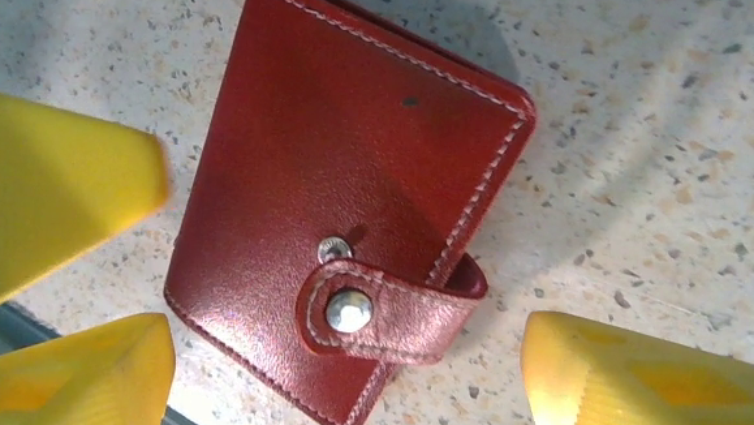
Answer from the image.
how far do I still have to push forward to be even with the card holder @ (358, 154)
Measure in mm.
32 mm.
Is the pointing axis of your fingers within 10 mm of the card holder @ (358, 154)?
No.
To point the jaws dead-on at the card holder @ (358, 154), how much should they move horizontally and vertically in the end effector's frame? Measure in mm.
3 mm right, then 22 mm up.
